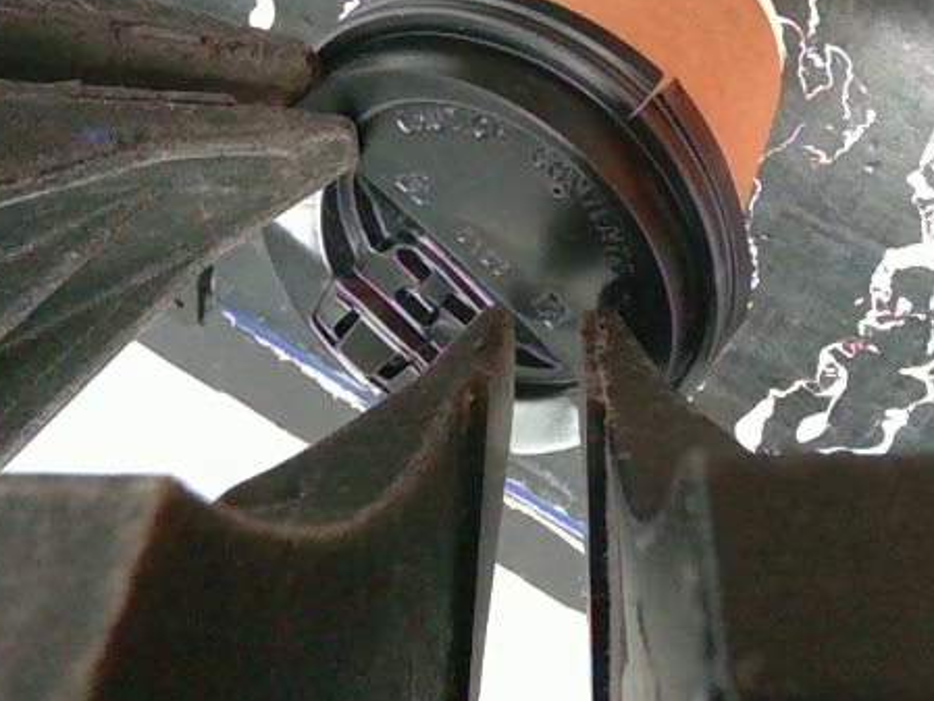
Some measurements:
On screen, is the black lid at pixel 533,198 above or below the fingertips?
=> Above.
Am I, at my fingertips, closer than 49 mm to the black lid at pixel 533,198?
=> Yes.
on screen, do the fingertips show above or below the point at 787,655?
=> Above.
